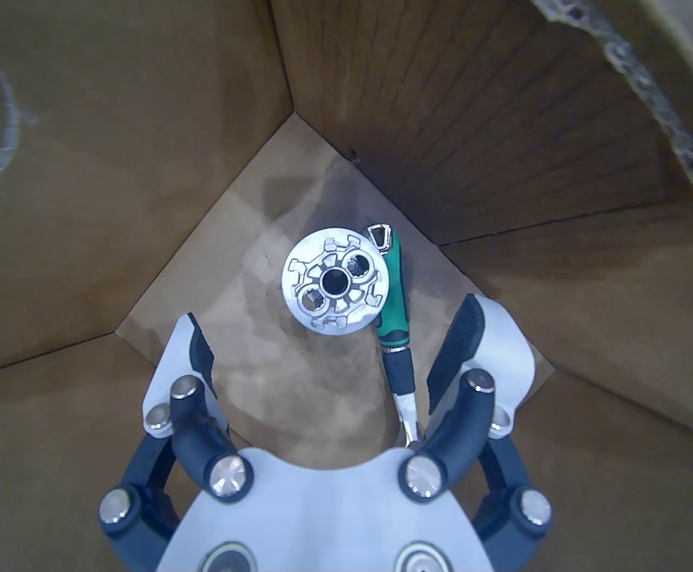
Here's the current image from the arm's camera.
[request] Does the camera see point (184,196) from a shorter distance than point (237,272)? Answer in JSON.
[reply] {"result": true}
[request] Quick one: depth of point (474,338), in m? Answer in JSON.
[reply] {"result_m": 0.081}
[request] So how far is point (280,17) from point (474,338), in m? Answer in JSON.
[reply] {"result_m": 0.151}
